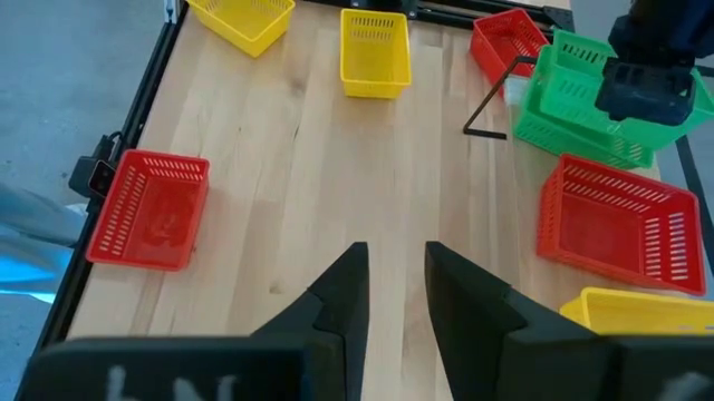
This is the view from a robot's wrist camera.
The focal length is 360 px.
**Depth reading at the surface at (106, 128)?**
Its depth is about 1.340 m.

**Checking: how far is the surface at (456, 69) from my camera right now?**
0.666 m from the camera.

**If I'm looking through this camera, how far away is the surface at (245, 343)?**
Roughly 0.034 m.

